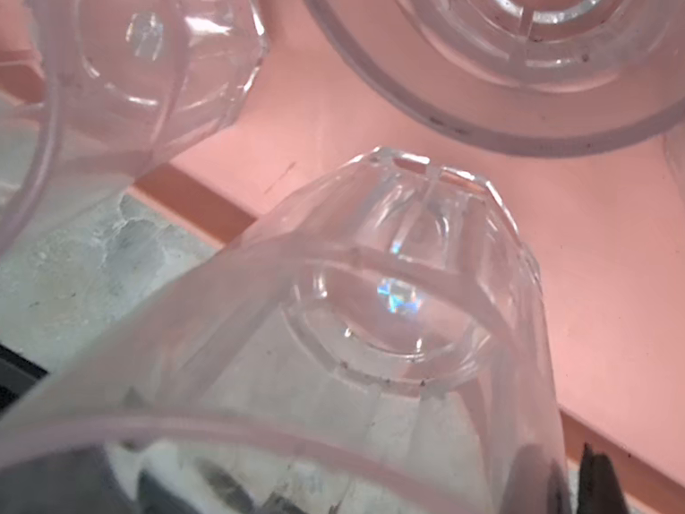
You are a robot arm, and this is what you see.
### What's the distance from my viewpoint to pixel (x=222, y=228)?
0.205 meters

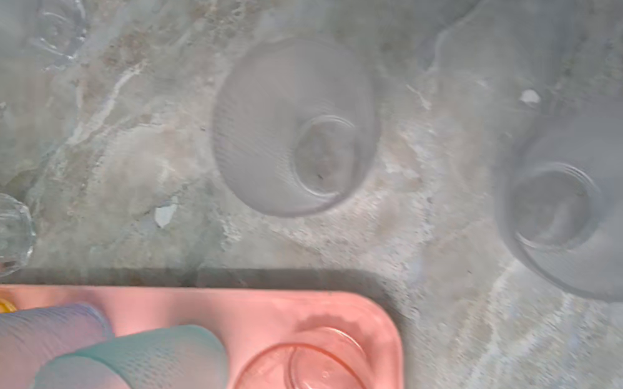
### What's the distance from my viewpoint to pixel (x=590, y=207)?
0.257 meters

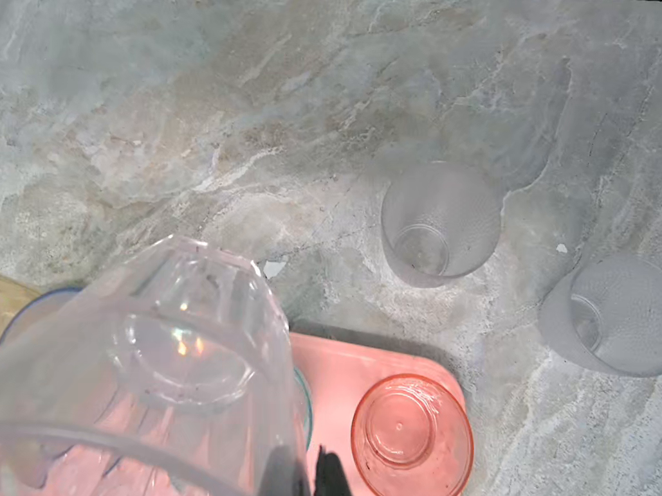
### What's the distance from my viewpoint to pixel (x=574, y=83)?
0.433 meters

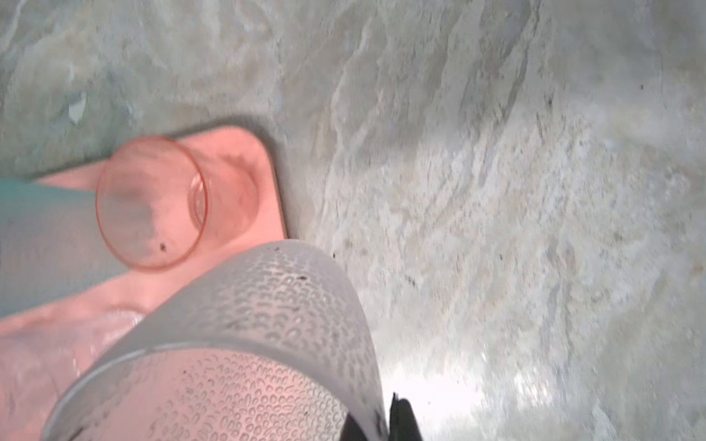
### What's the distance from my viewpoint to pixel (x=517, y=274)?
0.263 meters

